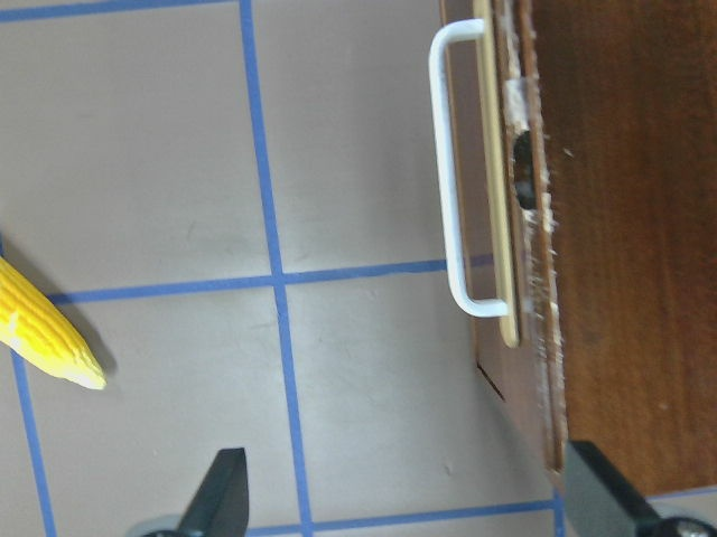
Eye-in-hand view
Which sits in front relative to the camera, the point at (x=579, y=497) or the point at (x=491, y=454)? Answer in a sentence. The point at (x=579, y=497) is closer.
What's the depth of the yellow corn @ (x=40, y=330) in this frame? Tell me briefly. Somewhere near 42.6cm.
Please tell me the depth of the point at (x=38, y=424) as seen from the camera. Answer in a sentence. The camera is 47.7cm from the point at (x=38, y=424).
Tell me whether the point at (x=590, y=141) is closer to the camera than the point at (x=73, y=414). Write 1 for yes and 0 for no. 1
Depth estimate for the point at (x=294, y=408), please. Tell me briefly. Depth: 47.9cm.
What's the depth of the point at (x=375, y=451) in this frame? Answer in a sentence. It's roughly 48.6cm from the lens.
How far apart, point to point, are the yellow corn @ (x=40, y=330) and the point at (x=375, y=451)? Tell me briefly. About 30.7cm.
